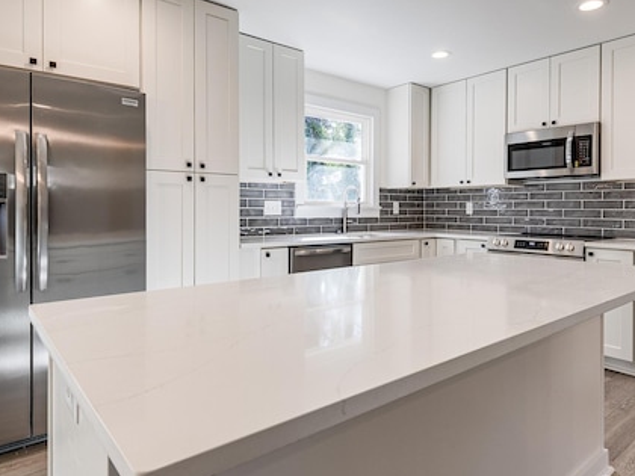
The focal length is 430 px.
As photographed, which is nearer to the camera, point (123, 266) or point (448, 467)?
point (448, 467)

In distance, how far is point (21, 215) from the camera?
2029 millimetres

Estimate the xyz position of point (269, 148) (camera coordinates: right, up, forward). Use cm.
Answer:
(-36, 70, 333)

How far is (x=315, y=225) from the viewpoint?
4.06 metres

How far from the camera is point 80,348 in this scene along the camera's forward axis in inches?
32.7

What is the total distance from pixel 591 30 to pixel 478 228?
2065mm

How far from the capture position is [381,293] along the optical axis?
4.26 ft

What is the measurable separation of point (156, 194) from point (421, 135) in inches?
114

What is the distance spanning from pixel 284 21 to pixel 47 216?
1886mm

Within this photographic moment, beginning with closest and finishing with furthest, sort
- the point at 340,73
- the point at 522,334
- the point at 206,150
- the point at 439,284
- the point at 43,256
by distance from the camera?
the point at 522,334, the point at 439,284, the point at 43,256, the point at 206,150, the point at 340,73

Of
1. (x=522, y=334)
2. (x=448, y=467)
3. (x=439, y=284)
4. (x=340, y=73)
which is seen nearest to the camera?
(x=522, y=334)

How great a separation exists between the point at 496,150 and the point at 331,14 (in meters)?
2.06

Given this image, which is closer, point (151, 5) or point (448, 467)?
point (448, 467)

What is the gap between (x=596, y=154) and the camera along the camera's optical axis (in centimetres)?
321

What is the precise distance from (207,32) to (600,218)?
333 centimetres

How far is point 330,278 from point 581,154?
109 inches

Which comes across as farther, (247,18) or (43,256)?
(247,18)

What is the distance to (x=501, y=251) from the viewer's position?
11.8ft

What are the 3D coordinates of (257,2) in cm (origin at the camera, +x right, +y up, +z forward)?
(-36, 145, 259)

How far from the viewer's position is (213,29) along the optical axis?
265 centimetres

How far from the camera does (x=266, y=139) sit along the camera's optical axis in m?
3.31

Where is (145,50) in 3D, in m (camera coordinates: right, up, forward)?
(-0.96, 1.06, 2.41)

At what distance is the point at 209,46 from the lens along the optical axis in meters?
2.63
